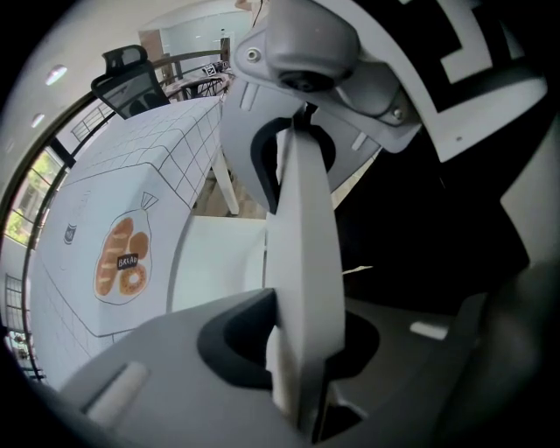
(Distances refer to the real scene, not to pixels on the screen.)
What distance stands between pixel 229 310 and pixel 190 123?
403mm

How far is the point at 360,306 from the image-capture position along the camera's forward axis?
0.063 m

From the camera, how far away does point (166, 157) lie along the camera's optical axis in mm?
201

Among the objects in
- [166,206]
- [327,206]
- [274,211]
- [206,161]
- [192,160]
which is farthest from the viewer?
[206,161]

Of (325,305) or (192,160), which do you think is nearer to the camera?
(325,305)

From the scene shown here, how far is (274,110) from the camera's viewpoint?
0.180ft

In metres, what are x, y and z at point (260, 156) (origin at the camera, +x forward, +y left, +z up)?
(0.079, 0.015, 0.044)

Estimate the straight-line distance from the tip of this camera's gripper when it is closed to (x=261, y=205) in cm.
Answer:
7.7

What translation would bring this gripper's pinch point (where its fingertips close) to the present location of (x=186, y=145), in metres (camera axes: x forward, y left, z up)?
(0.145, 0.245, 0.247)

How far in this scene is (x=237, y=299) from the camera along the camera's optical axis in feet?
0.262

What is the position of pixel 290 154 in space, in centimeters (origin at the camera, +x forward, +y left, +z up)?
(10.1, -0.7, 5.7)

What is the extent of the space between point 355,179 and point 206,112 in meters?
1.428

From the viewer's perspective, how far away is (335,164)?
3.19 inches

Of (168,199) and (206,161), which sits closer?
(168,199)

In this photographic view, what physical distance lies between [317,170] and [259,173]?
4.1cm

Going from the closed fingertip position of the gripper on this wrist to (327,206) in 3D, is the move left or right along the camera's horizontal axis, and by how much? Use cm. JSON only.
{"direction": "right", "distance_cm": 1.9}

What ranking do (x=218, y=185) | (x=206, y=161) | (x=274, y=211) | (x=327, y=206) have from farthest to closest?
(x=218, y=185), (x=206, y=161), (x=274, y=211), (x=327, y=206)

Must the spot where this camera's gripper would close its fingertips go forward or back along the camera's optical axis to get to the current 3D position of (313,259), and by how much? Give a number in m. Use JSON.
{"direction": "back", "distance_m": 0.049}

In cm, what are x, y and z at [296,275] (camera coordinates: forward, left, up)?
(6.4, -0.7, -2.6)

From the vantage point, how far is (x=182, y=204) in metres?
0.282

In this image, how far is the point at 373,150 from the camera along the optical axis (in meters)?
0.067

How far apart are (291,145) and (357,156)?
0.174 ft

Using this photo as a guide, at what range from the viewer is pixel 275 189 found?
10.8cm

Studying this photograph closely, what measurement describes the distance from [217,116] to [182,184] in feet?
0.931

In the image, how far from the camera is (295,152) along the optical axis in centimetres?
9.2

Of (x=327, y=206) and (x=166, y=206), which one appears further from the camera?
(x=166, y=206)
